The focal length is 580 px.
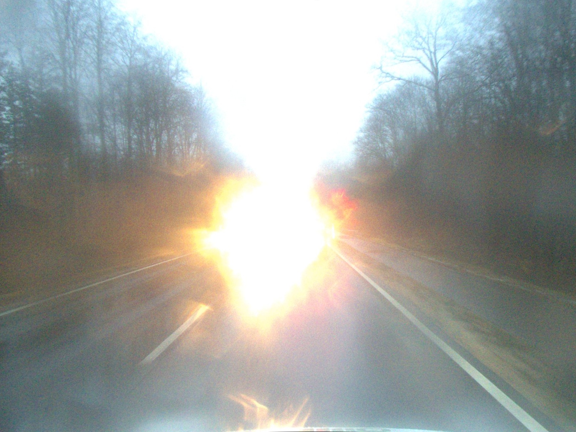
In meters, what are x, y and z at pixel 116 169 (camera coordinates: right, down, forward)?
(-12.20, -3.18, 42.05)

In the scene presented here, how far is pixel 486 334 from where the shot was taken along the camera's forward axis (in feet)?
26.2

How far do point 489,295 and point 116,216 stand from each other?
33.9 metres

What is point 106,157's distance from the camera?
41932mm

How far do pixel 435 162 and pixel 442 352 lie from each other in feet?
136

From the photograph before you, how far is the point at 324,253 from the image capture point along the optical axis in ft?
79.0

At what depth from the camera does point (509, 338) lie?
7741mm

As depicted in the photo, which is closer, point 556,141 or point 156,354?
point 156,354

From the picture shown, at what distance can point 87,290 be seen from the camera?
13.7 m

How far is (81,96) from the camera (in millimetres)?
41115

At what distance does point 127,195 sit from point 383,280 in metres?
34.9

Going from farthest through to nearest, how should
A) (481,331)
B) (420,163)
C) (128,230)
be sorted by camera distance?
(420,163)
(128,230)
(481,331)

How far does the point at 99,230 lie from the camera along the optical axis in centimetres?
4099

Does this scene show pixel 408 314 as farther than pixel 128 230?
No

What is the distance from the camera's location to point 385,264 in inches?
820

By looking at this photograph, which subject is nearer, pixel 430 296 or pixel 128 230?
pixel 430 296

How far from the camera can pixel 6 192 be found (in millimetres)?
21065

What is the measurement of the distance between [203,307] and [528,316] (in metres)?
5.47

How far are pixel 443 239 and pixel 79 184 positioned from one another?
2533 cm

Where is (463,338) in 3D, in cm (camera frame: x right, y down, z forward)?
(236, 157, 774)

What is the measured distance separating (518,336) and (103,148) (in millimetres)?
38012

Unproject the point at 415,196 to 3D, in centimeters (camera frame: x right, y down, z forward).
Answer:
(1270, -182, 5710)

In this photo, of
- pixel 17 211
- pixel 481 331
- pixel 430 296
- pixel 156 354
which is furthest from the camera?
pixel 17 211
